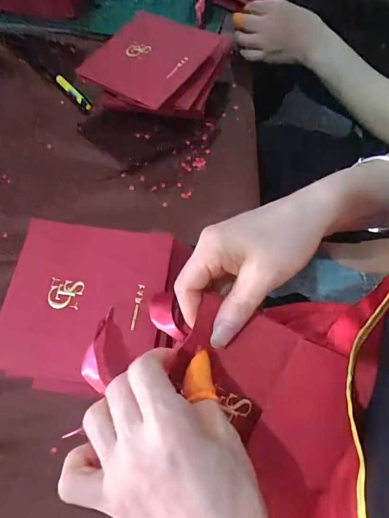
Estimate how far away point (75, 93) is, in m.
0.494
